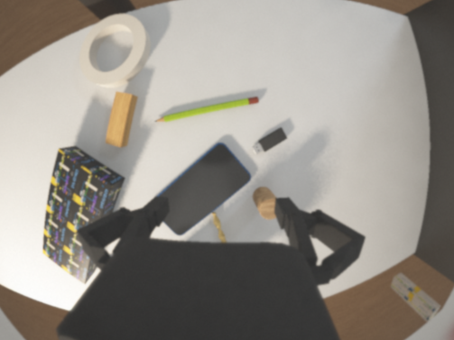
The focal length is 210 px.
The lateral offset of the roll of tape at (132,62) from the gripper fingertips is 13 cm to the left.
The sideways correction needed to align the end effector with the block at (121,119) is 14 cm to the left.
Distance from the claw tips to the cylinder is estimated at 11 cm.
